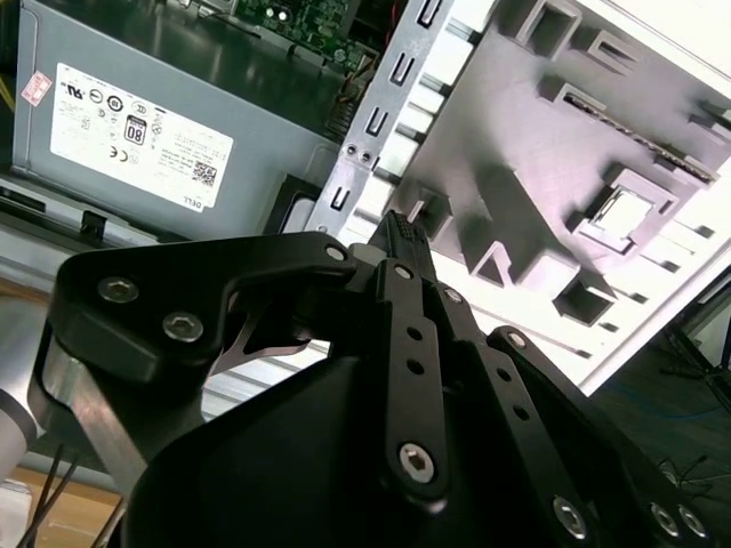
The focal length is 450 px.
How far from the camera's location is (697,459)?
1.858 metres

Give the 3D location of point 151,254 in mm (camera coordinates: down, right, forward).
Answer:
(-3, -41, 87)

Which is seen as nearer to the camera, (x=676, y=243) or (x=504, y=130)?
(x=504, y=130)

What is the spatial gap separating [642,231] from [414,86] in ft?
0.997

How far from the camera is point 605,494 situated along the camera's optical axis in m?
0.085

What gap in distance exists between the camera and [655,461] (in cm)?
186.3

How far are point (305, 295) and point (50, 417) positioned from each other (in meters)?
0.056

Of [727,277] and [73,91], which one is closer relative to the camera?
[73,91]

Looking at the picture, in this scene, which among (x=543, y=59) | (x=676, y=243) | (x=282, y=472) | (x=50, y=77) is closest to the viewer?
(x=282, y=472)

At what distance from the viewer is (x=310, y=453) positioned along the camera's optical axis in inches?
2.63

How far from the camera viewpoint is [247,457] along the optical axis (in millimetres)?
62

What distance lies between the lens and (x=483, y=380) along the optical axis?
91 mm

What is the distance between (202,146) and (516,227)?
0.632 ft

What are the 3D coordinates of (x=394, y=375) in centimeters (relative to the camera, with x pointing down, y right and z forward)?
(1.8, 0.5, 8.0)

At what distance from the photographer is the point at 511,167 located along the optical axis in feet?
1.186

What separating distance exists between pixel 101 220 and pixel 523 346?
201mm

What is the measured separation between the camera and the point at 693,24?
1.000 feet

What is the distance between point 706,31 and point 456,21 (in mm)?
171

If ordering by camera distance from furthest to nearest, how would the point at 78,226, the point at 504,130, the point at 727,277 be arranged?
1. the point at 727,277
2. the point at 504,130
3. the point at 78,226

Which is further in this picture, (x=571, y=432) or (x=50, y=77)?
(x=50, y=77)

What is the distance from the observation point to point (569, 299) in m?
0.421

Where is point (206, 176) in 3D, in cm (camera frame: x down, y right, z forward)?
(-4.5, -7.5, 21.3)
